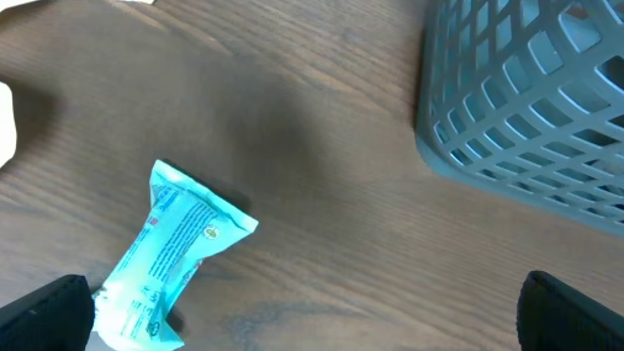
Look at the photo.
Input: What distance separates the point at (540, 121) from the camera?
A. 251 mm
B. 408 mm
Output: A
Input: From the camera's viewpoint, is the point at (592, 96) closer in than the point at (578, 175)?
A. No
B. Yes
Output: B
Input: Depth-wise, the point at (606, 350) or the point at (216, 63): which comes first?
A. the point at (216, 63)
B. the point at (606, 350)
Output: B
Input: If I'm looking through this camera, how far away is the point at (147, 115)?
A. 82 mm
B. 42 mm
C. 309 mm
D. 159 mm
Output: C
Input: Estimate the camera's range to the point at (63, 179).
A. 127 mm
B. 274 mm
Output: B
